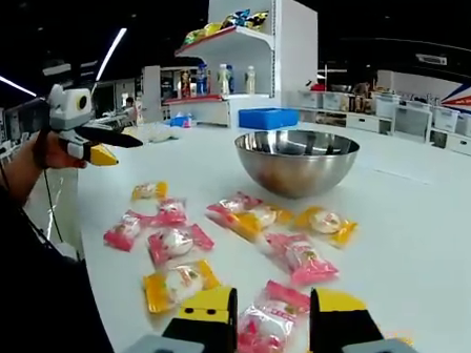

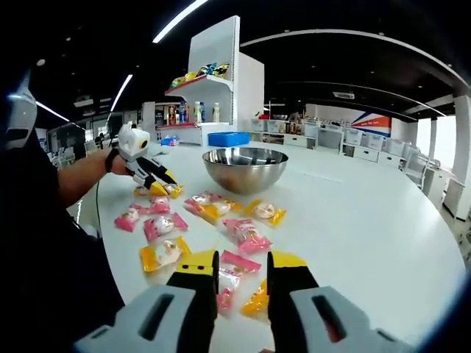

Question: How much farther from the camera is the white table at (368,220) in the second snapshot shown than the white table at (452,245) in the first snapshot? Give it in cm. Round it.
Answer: 6

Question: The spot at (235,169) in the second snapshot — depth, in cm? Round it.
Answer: 28

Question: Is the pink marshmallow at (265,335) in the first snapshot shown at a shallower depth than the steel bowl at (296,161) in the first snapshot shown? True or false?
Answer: true

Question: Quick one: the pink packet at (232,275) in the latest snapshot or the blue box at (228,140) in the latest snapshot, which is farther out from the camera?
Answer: blue box

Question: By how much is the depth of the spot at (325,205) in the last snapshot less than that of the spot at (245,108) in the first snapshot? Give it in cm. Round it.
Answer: 82

